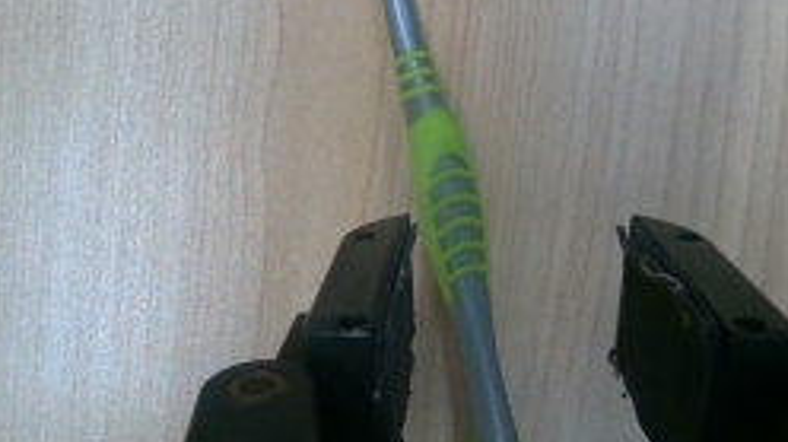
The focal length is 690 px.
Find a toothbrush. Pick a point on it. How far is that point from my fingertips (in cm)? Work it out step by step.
Where the fingertips would meet: at (504, 284), depth ≈ 11.2 cm
Toothbrush: at (459, 259), depth ≈ 13.7 cm
Ahead = object depth − fingertip depth = 13.7 − 11.2 = 2.5 cm
Right of the fingertips ≈ -0.7 cm
Down from the fingertips ≈ -0.4 cm
Total distance = √(ahead² + right² + down²) = √(2.5² + (-0.7)² + (-0.4)²) = 2.6 cm
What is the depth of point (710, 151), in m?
0.156
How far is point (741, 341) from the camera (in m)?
0.073
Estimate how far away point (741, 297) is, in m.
0.080
